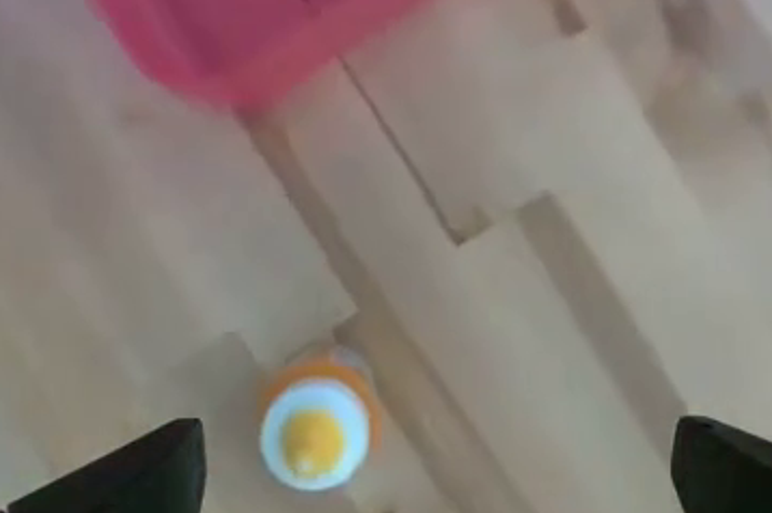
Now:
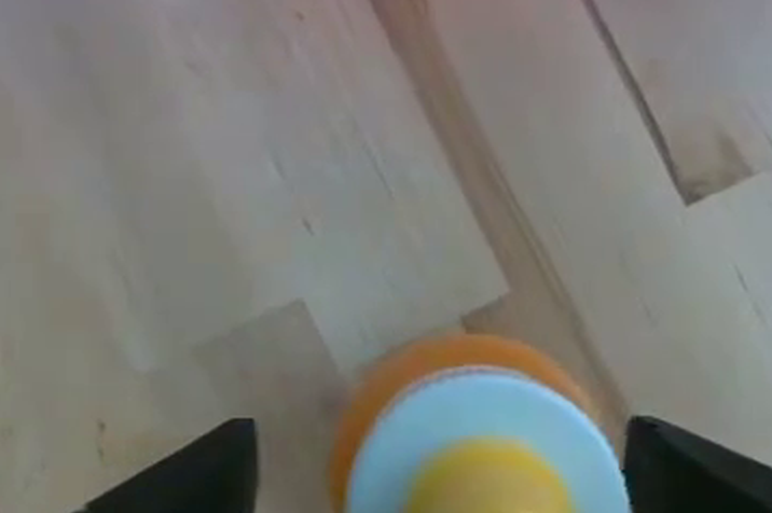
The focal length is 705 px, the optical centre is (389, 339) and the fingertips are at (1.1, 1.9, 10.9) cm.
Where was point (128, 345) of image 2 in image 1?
[129, 368]
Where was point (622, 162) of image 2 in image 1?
[416, 226]
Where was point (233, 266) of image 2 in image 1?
[189, 315]
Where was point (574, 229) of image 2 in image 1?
[392, 269]
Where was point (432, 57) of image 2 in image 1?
[296, 175]
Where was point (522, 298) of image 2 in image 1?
[366, 314]
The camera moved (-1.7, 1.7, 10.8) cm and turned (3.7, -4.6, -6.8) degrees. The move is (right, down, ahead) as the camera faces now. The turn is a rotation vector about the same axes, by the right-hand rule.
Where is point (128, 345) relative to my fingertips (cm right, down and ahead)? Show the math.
Match in image 1: (129, 368)
Lens distortion: small
Without the rotation = (129, 368) rotated by (-3.7, 4.6, 6.8) degrees = (187, 385)
Parallax in x = 187 - 128 = 59 px
Pixels from centre = 187 - 389 = -202 px
Depth = (focal length * move right - pixels from centre * move ahead) / parallax = (705 * (-1.7) - (-202) * 10.8) / 59 = (-1198.5 - (-2181.6)) / 59 = 983.1 / 59 = 16.7 cm
Right of the camera = (x - centre x) * depth / focal length = (128 - 389) * 16.7 / 705 = -6.2 cm
Down from the camera = (y - centre y) * depth / focal length = (345 - 339) * 16.7 / 705 = 0.1 cm
From the fingertips = (right, down, depth) - fingertips = (-6.2, 0.1, 16.7) - (1.1, 1.9, 10.9) = (-7.3, -1.8, 5.8) cm
If I closed now, would that point be between the fingertips? no
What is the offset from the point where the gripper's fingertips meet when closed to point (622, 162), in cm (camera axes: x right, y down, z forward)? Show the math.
Match in image 1: (416, 226)
Lens distortion: small
Without the rotation = (416, 226) rotated by (-3.7, 4.6, 6.8) degrees = (483, 279)
Parallax in x = 483 - 622 = -139 px
Pixels from centre = 483 - 389 = 94 px
Depth = (focal length * move right - pixels from centre * move ahead) / parallax = (705 * (-1.7) - 94 * 10.8) / (-139) = (-1198.5 - 1015.2) / (-139) = -2213.7 / (-139) = 15.9 cm
Right of the camera = (x - centre x) * depth / focal length = (622 - 389) * 15.9 / 705 = 5.3 cm
Down from the camera = (y - centre y) * depth / focal length = (162 - 339) * 15.9 / 705 = -4.0 cm
From the fingertips = (right, down, depth) - fingertips = (5.3, -4.0, 15.9) - (1.1, 1.9, 10.9) = (4.2, -5.9, 5.0) cm
If I closed now, would that point be between the fingertips? no
